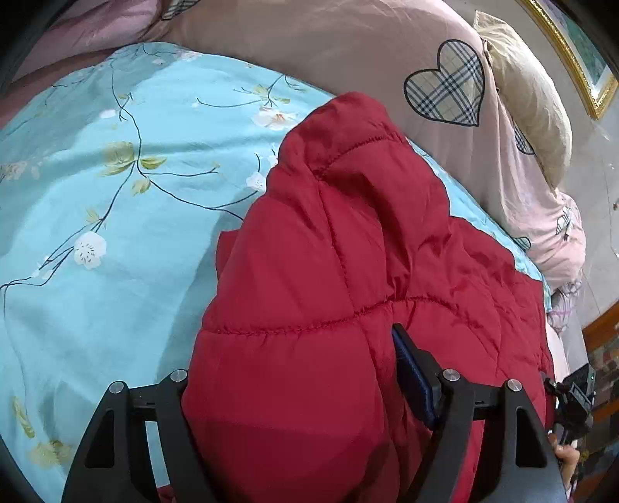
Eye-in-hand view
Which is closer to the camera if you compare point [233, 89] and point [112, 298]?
point [112, 298]
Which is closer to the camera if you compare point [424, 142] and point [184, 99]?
point [184, 99]
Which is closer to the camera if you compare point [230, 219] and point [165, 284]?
point [165, 284]
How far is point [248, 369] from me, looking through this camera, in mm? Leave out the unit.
69
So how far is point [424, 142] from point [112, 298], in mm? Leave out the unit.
584
